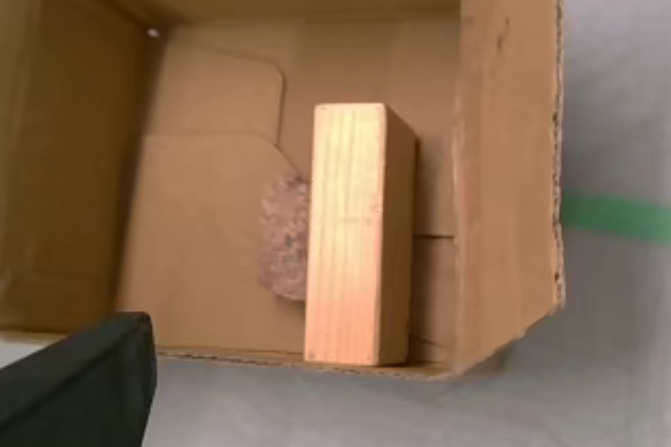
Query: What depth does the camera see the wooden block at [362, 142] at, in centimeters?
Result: 38.4 cm.
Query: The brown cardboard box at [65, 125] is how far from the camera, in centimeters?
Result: 42.9 cm.
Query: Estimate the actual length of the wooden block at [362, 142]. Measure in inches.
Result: 4.6 in.
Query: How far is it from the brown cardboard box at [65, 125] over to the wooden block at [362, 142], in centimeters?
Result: 16.1 cm.
